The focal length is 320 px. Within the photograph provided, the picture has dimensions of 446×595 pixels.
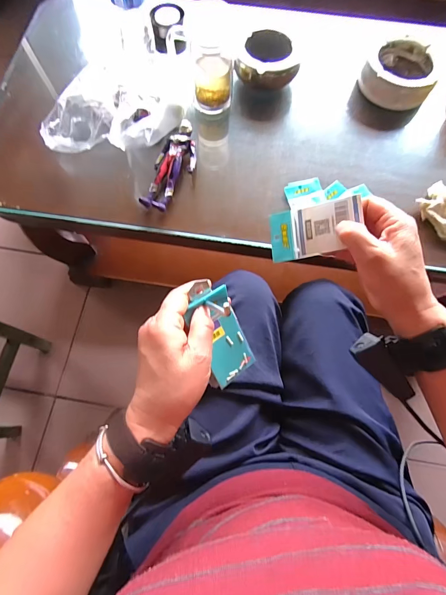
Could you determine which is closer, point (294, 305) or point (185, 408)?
point (185, 408)

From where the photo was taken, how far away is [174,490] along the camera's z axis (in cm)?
41.1

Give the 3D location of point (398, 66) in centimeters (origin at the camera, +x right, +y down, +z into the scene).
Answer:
(36.2, -47.6, 66.3)

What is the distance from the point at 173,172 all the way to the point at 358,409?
0.47m

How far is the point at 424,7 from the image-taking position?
94.3cm

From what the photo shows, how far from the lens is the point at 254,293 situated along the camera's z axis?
0.50m

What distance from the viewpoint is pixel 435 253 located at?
1.810ft

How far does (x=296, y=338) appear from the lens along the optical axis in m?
0.51

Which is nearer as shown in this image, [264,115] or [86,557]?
[86,557]

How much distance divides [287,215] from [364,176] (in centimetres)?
30.8

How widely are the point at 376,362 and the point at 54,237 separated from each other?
813mm

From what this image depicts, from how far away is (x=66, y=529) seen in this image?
9.95 inches

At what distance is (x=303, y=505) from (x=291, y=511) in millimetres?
19

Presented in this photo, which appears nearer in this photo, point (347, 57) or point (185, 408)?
point (185, 408)

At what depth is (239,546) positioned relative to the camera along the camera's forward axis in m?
0.24

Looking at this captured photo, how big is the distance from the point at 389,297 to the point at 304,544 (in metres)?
0.22

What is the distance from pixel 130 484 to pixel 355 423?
0.30 m

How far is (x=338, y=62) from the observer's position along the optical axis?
64.9 cm

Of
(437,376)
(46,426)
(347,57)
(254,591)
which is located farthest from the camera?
(46,426)

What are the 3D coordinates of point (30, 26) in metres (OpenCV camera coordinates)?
(-0.410, -0.578, 0.685)

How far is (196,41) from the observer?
0.60m

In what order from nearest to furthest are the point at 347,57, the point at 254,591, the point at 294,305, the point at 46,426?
the point at 254,591 < the point at 294,305 < the point at 347,57 < the point at 46,426

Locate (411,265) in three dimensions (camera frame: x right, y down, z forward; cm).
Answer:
(17.1, -2.9, 29.2)
